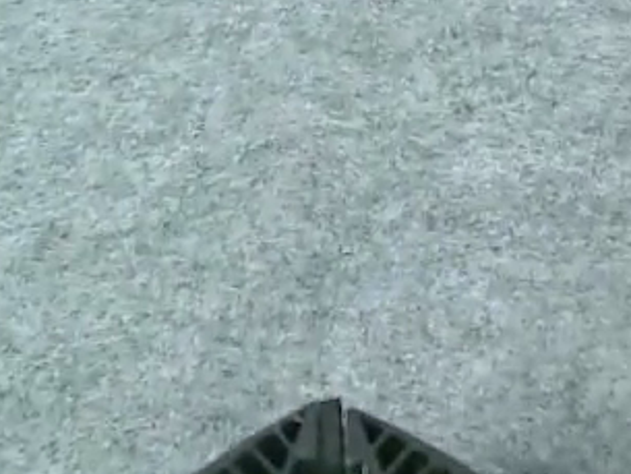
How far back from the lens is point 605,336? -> around 20.4 cm
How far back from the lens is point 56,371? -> around 22.6 cm
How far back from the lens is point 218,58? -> around 28.0 cm
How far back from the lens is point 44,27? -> around 30.2 cm
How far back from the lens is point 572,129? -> around 24.2 cm
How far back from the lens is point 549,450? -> around 19.2 cm
